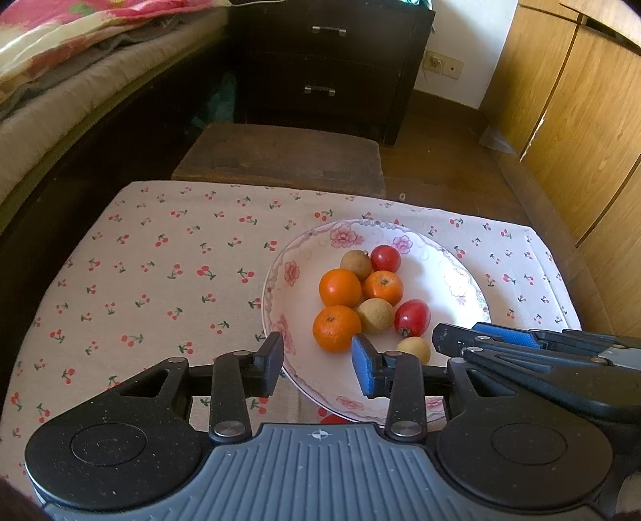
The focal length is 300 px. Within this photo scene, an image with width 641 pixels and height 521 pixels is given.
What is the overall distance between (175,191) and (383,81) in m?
0.73

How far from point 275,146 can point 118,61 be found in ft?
0.91

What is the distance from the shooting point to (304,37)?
0.65 m

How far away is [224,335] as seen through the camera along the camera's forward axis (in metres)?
0.22

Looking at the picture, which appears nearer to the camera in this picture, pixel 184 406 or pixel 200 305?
pixel 184 406

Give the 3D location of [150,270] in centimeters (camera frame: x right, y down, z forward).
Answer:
(-15.7, -0.1, 24.6)

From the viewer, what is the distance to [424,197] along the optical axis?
0.79 m

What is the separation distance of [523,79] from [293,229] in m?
1.12

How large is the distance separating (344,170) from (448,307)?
0.23m

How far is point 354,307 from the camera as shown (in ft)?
0.75

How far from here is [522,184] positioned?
0.85 m

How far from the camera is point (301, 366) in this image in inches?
7.62

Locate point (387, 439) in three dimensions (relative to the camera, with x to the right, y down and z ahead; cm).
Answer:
(1.5, 3.7, 5.8)

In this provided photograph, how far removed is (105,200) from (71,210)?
0.07m

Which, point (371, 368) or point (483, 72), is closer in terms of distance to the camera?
point (371, 368)

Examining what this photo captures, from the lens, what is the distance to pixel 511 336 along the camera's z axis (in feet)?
0.50

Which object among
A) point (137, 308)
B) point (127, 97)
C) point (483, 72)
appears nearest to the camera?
point (137, 308)

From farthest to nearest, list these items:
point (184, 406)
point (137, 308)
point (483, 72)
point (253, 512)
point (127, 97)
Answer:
point (483, 72), point (127, 97), point (137, 308), point (184, 406), point (253, 512)

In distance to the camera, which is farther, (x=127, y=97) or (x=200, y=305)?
(x=127, y=97)

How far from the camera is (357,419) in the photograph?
16.1 centimetres

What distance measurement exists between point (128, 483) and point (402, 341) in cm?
19.8

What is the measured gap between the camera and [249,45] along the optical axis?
25.96 inches

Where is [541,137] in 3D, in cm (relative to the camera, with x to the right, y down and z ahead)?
(73.2, -44.3, 72.0)
